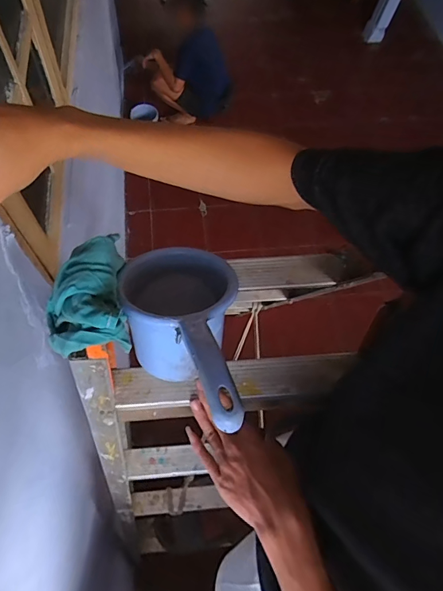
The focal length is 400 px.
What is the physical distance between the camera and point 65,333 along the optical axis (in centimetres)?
39.0

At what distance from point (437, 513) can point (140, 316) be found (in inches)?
11.13

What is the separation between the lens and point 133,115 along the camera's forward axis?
7.194 feet

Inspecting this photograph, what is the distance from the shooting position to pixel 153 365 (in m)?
0.495

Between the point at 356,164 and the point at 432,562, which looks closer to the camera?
the point at 432,562

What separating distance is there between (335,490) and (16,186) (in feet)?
1.235

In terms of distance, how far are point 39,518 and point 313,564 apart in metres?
0.464

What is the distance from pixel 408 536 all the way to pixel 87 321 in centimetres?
27.7

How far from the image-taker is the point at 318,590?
0.384m

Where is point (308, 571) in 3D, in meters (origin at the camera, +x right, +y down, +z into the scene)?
(0.068, 0.226, 0.392)

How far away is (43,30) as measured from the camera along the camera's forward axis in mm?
719

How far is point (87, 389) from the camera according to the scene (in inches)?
18.05

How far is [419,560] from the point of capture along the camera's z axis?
270mm

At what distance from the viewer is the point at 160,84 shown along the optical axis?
204.8cm

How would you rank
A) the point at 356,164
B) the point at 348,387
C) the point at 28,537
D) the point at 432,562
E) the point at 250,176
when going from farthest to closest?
the point at 28,537 > the point at 348,387 > the point at 250,176 > the point at 356,164 > the point at 432,562

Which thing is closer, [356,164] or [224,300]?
[356,164]

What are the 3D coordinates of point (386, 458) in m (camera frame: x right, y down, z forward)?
(0.118, 0.114, 0.336)

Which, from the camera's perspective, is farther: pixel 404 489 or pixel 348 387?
pixel 348 387

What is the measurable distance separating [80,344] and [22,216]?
366mm

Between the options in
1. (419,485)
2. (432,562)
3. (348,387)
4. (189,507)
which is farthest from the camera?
(189,507)

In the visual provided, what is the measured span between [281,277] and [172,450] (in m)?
0.409

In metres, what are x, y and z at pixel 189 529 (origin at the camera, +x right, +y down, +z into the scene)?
(-0.104, 0.637, 1.242)

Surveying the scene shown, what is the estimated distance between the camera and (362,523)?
33.7 cm
